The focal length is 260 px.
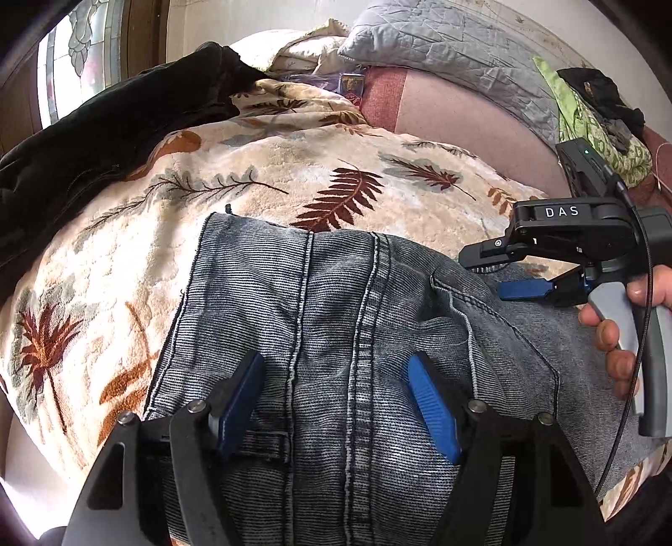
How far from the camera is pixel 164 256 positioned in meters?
0.157

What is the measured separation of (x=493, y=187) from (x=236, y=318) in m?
0.451

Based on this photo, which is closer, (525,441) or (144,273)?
(525,441)

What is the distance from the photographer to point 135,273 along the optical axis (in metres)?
0.141

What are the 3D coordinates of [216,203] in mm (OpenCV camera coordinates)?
(-108, -79, 209)

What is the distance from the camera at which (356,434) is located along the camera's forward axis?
8.9 centimetres

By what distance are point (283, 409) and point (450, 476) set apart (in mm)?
74

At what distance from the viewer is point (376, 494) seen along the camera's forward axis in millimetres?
74

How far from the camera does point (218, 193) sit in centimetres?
21.9

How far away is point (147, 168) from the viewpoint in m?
0.240

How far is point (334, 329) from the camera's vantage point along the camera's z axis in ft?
0.381

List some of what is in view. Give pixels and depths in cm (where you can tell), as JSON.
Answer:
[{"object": "black garment", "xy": [105, 138]}, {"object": "pink sheet", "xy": [462, 126], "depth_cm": 46.4}, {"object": "green patterned cloth", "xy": [588, 130]}, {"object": "cream plush blanket", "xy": [269, 168], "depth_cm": 24.5}, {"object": "leaded-glass window", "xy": [80, 46]}, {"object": "grey quilted pillow", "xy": [441, 46]}]

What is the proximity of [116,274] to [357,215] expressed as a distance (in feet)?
0.703

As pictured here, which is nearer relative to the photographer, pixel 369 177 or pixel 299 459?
pixel 299 459

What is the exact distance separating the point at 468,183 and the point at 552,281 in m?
0.248

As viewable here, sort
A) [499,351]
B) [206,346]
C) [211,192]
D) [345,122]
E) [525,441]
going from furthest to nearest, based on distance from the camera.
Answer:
1. [345,122]
2. [211,192]
3. [499,351]
4. [206,346]
5. [525,441]

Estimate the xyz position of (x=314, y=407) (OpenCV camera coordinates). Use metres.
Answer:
(-0.008, 0.047, 0.096)

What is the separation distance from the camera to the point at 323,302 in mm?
120
